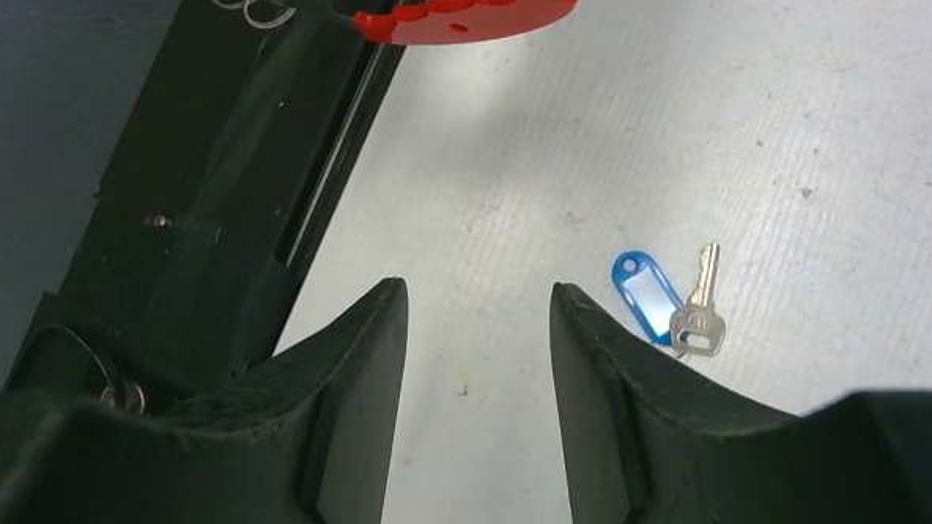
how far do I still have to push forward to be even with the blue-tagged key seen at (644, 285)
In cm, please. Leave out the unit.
8.6
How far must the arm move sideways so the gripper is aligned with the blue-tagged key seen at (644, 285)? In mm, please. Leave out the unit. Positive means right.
77
